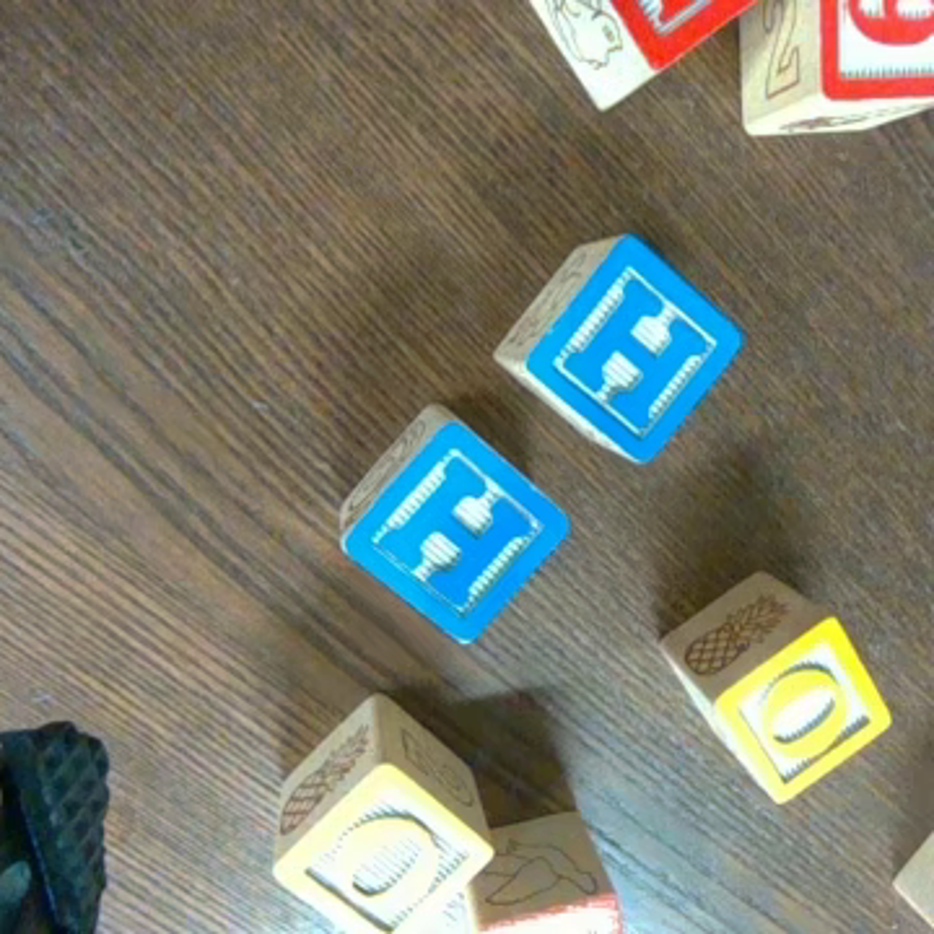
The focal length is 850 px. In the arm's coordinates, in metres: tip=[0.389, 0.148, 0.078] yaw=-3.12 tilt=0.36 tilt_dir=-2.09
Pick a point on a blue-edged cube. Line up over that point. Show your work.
Blue-edged cube: pixel (452, 527)
Where the gripper would land: (453, 609)
Error right in the image ≈ -0.001 m
Error up in the image ≈ 0.015 m
Image right, in the arm's axes = (cos(yaw), sin(yaw)) = (cos(-3.12), sin(-3.12)) = (-1.000, -0.022)
Image up, in the arm's axes = (-sin(yaw), cos(yaw)) = (0.022, -1.000)
Move = error right × image right + error up × image up = -0.001 × (-1.000, -0.022) + 0.015 × (0.022, -1.000) = (0.001, -0.015) m
Target = tip + move = (0.389, 0.148) + (0.001, -0.015) = (0.390, 0.133) m
Distance to move = √(0.001² + (-0.015)²) = 0.015 m
Lined up before the move (within 0.02 m)? 0.015 < 0.02, so yes
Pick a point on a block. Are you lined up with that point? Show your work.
Block: pixel (618, 348)
Where the gripper would land: (453, 609)
Error right in the image ≈ 0.029 m
Error up in the image ≈ 0.046 m
Image right, in the arm's axes = (cos(yaw), sin(yaw)) = (cos(-3.12), sin(-3.12)) = (-1.000, -0.022)
Image up, in the arm's axes = (-sin(yaw), cos(yaw)) = (0.022, -1.000)
Move = error right × image right + error up × image up = 0.029 × (-1.000, -0.022) + 0.046 × (0.022, -1.000) = (-0.028, -0.047) m
Target = tip + move = (0.389, 0.148) + (-0.028, -0.047) = (0.361, 0.101) m
Distance to move = √((-0.028)² + (-0.047)²) = 0.055 m
Lined up (within 0.02 m)? 0.055 ≥ 0.02, so no
